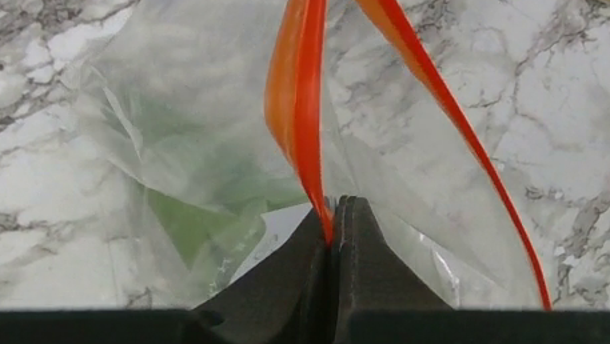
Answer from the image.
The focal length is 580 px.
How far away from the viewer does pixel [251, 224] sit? approximately 343 mm
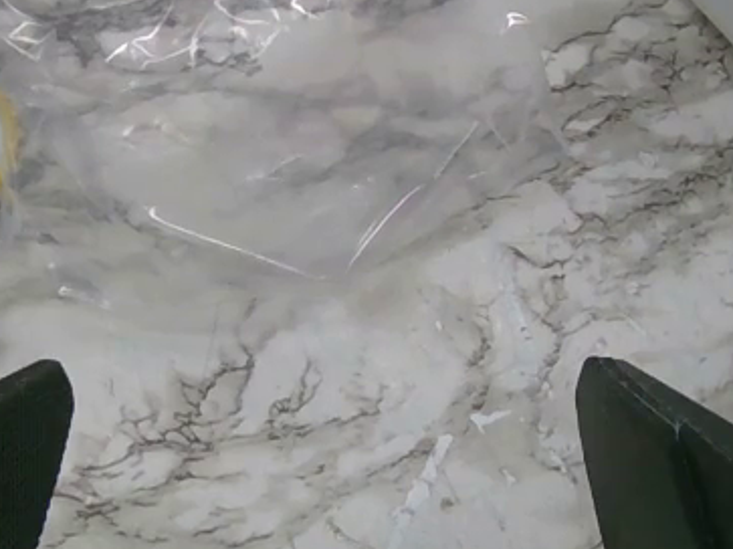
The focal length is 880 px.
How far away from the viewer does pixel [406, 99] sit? approximately 403 mm
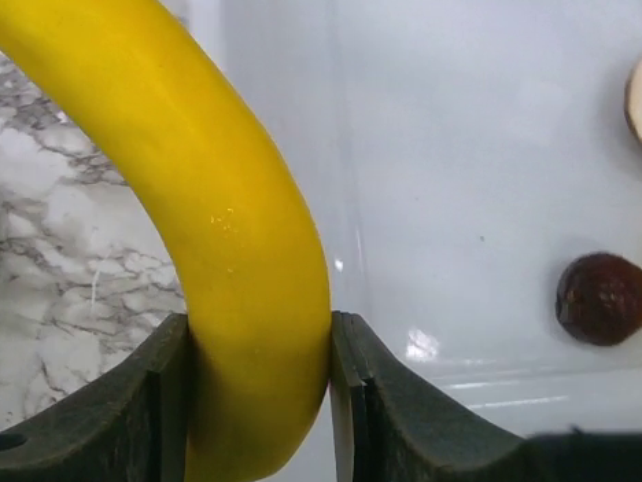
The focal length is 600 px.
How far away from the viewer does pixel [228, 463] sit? approximately 136 mm
